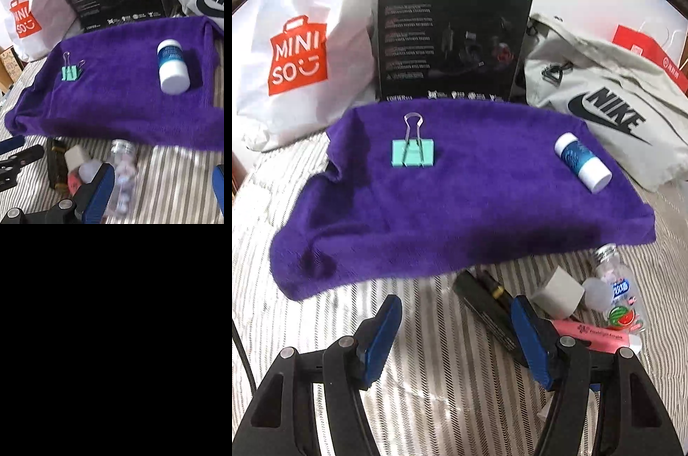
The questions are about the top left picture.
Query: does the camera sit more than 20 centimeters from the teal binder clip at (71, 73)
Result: Yes
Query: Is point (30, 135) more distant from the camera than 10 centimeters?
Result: Yes
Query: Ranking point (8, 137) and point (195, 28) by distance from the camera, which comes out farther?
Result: That would be point (8, 137).
